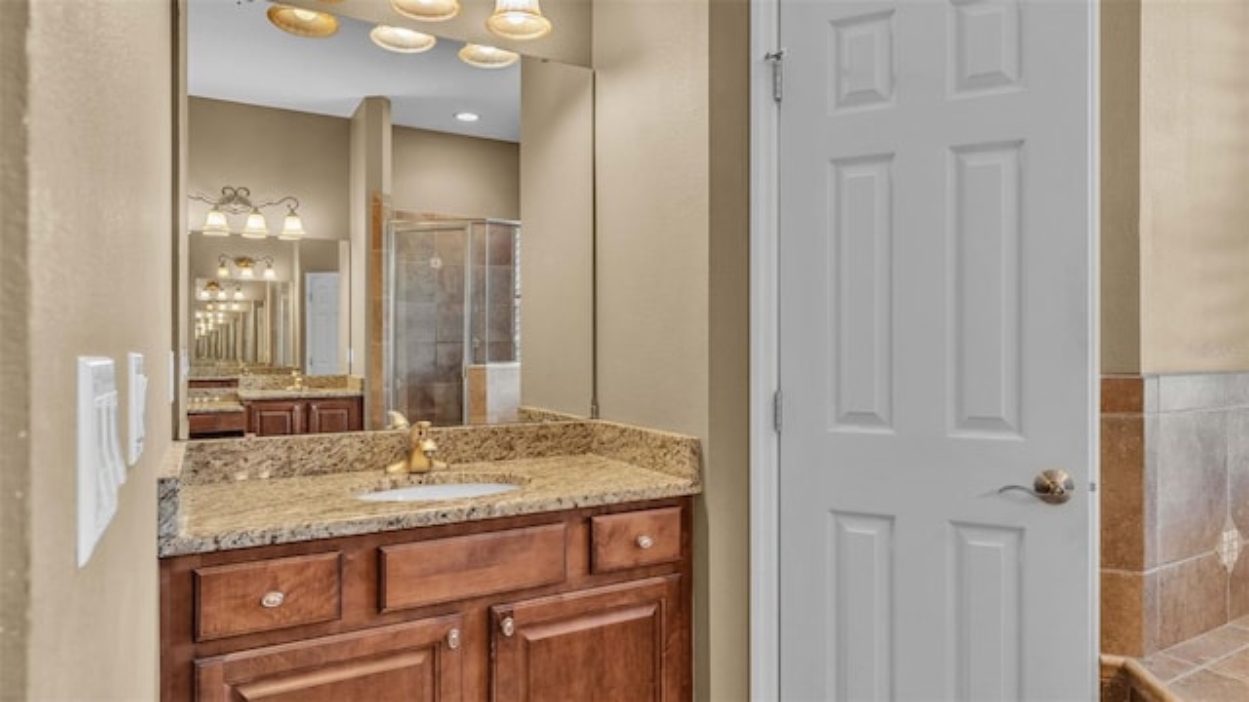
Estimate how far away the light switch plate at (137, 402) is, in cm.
80.2
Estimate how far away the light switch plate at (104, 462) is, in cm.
50.2
